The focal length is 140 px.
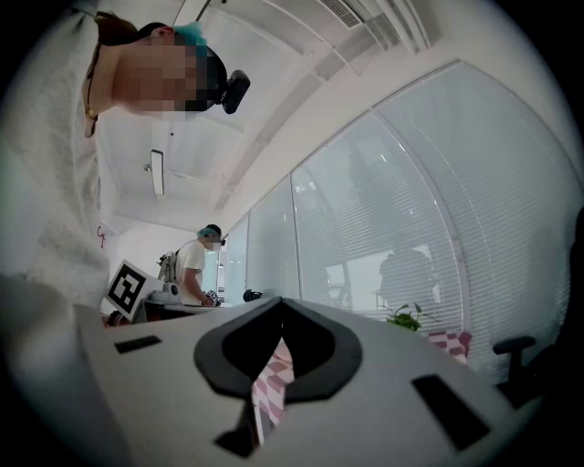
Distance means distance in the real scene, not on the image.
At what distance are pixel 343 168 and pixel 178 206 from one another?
372.6cm

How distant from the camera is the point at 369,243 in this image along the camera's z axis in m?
0.780

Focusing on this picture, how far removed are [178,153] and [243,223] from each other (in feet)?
6.023

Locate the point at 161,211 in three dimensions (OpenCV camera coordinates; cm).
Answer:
(-301.7, -50.4, 263.9)

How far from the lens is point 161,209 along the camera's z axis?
2.629m

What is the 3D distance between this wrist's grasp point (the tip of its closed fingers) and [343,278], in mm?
891

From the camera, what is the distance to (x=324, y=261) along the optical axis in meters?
1.010

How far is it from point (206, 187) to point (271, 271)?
2622 mm

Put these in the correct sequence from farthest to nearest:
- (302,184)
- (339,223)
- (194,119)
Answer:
1. (194,119)
2. (302,184)
3. (339,223)

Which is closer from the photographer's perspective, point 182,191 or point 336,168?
point 336,168

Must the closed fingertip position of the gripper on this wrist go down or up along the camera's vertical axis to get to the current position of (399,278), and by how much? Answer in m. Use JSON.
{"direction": "down", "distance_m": 0.201}

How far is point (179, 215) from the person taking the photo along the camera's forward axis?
9.534 feet

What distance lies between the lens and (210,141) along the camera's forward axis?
1.951 metres

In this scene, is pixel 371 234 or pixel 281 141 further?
pixel 281 141

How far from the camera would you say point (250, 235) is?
6.739 feet

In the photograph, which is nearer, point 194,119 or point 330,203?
point 330,203

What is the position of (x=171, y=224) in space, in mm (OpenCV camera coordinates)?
(-2768, -172, 2728)

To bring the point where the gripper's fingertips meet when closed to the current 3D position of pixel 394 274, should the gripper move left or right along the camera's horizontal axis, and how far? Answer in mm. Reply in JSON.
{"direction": "right", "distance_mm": 602}

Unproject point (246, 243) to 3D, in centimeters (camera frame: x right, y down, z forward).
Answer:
(-63.2, 18.9, 211.4)

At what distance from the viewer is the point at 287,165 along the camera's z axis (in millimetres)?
1598

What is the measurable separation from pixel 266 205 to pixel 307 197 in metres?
0.726

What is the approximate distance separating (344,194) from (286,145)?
1.264m

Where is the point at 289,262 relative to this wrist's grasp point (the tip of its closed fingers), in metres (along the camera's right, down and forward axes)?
(0.032, 0.235, 1.184)

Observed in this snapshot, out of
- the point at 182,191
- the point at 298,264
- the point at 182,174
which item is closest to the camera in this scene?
the point at 298,264

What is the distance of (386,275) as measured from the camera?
2.187 feet

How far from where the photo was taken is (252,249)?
1.932 m

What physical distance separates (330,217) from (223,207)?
11.116ft
